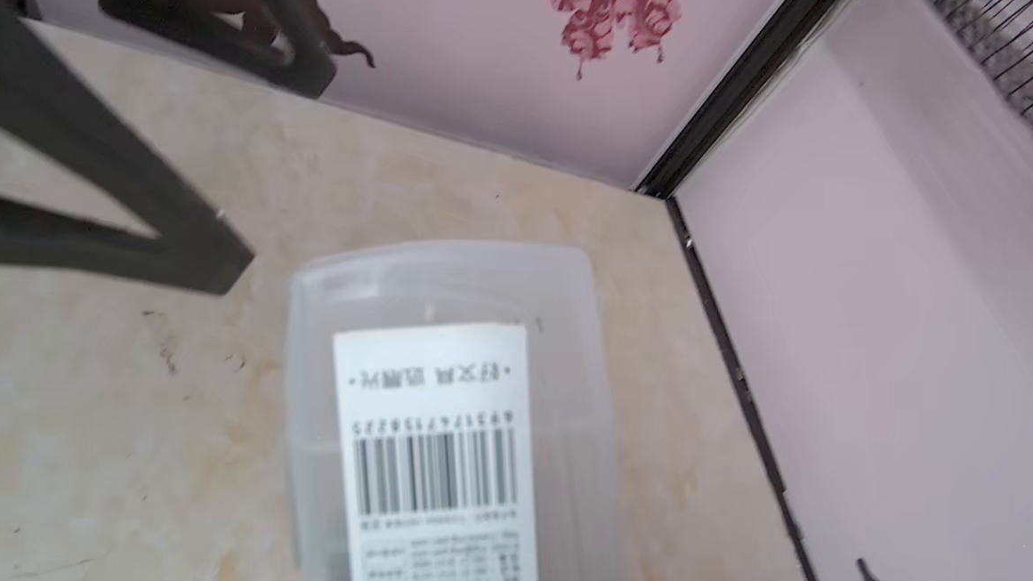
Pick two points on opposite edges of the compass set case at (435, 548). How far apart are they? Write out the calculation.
Real size ≈ 4.3 cm
Edge pixels: (296, 556), (622, 539)
Apparent size = √((622 − 296)² + (556 − 539)²) = 326 px
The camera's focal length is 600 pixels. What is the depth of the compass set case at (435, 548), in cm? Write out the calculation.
Distance from the camera = focal length × real size ÷ apparent size = 600 × 4.3 ÷ 326 = 7.9 cm
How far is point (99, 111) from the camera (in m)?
0.117
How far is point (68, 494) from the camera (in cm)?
33.2
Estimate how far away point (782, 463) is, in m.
0.587
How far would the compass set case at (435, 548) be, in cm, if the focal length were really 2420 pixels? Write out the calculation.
Distance from the camera = focal length × real size ÷ apparent size = 2420 × 4.3 ÷ 326 = 31.9 cm
